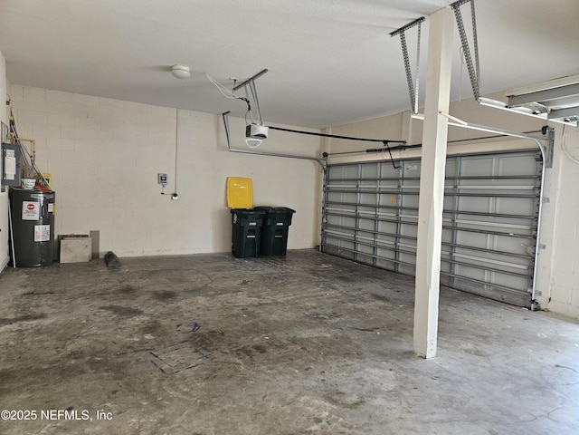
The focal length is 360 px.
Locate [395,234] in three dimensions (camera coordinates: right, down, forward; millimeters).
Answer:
(1932, 304, 6551)

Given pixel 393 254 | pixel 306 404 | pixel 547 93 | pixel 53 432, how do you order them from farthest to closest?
1. pixel 393 254
2. pixel 547 93
3. pixel 306 404
4. pixel 53 432

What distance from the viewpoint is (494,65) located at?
161 inches

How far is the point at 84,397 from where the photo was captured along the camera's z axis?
2264mm

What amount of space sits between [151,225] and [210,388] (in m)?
5.02

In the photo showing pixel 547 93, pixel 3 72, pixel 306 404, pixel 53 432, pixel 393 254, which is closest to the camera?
pixel 53 432

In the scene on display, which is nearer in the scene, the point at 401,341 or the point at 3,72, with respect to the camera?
the point at 401,341

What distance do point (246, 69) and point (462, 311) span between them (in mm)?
4001

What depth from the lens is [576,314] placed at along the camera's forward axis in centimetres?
428

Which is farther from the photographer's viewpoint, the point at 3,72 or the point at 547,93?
the point at 3,72

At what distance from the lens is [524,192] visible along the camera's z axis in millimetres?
4762

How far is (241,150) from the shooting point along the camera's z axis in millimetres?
7574

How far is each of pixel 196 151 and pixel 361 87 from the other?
3.61m

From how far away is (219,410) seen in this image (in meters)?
2.20

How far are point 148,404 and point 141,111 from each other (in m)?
5.75

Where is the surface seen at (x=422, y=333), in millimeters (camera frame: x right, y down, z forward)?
(1120, 976, 3025)

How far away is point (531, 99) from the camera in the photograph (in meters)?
3.28

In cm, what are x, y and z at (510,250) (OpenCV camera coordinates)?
(301, 45, 491)

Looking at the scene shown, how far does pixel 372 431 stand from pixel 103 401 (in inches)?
64.2

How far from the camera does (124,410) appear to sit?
2145 millimetres

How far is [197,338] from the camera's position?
323 cm

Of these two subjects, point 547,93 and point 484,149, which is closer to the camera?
point 547,93

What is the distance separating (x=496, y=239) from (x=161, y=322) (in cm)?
449
